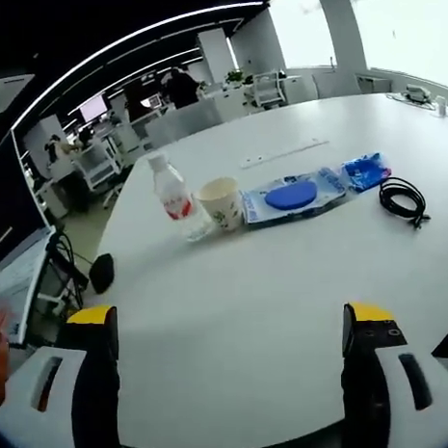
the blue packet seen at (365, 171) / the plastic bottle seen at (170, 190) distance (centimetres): 41.3
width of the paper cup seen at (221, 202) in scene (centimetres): 6.3
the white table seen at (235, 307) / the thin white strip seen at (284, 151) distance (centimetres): 46.9
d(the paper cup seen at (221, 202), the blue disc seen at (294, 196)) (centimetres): 15.1
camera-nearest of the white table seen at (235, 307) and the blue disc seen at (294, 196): white table
